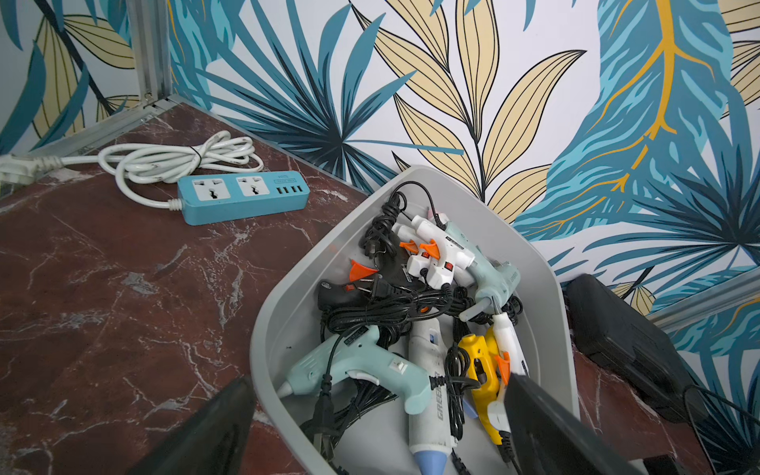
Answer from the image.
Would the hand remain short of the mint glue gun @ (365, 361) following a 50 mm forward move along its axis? Yes.
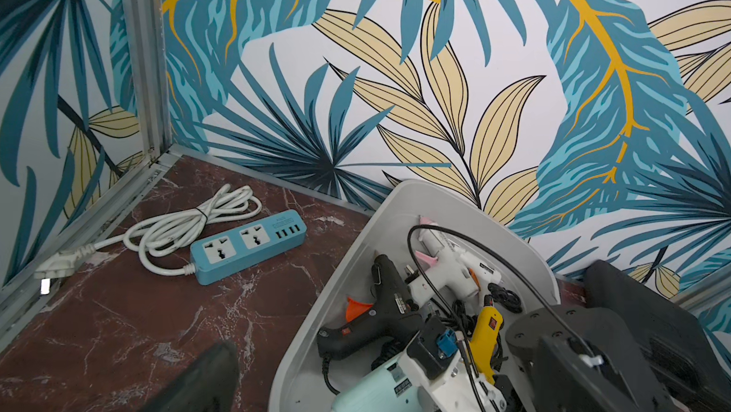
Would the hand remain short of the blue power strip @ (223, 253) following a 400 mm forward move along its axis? No.
